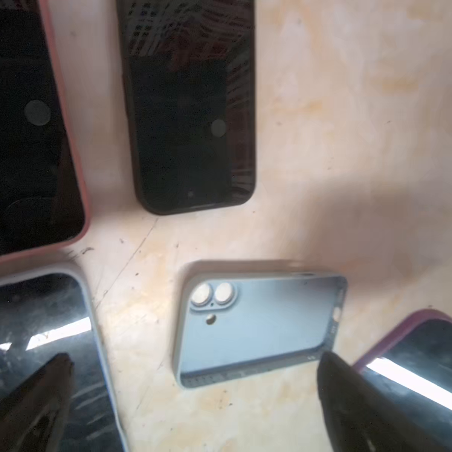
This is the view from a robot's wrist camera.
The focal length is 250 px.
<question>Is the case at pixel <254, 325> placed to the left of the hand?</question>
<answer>Nope.</answer>
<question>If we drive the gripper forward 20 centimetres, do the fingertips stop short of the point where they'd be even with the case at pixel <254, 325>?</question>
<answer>Nope.</answer>
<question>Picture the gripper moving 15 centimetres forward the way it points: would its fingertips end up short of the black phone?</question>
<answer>Nope.</answer>
